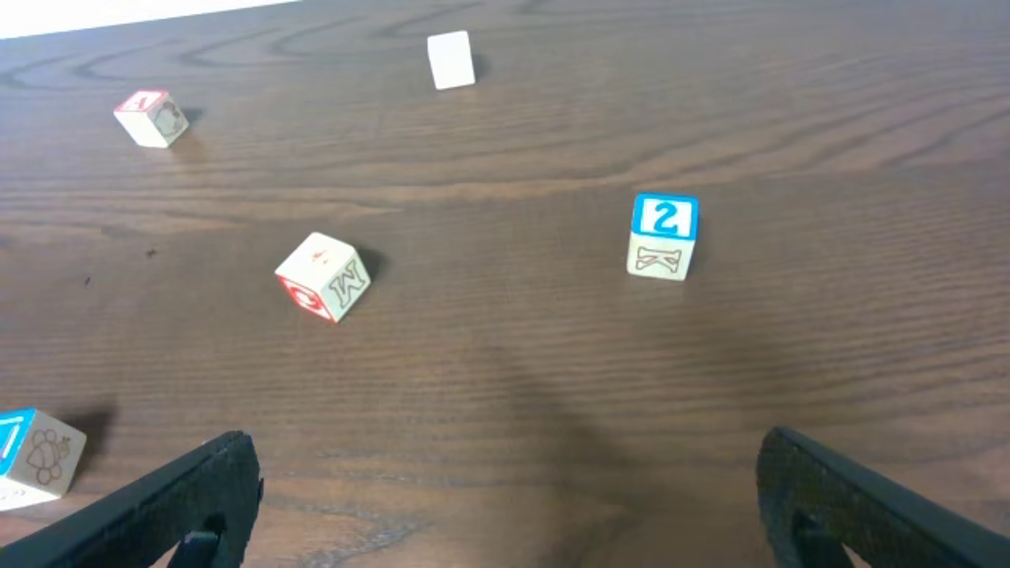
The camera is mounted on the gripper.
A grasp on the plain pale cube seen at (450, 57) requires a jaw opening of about 1.2 in.
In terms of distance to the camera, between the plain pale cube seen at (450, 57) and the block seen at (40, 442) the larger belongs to the plain pale cube.
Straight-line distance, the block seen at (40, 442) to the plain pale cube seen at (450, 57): 13.1 in.
